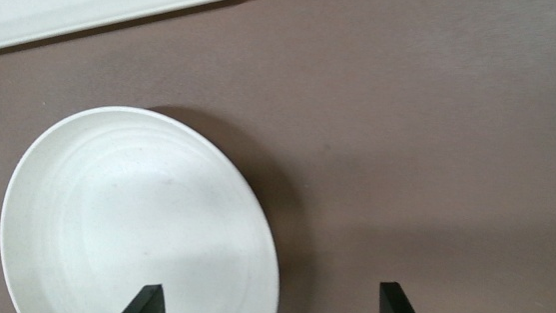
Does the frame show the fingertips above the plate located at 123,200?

No

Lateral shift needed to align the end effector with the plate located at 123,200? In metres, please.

Left by 0.106 m

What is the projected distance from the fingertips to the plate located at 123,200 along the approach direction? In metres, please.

About 0.098 m

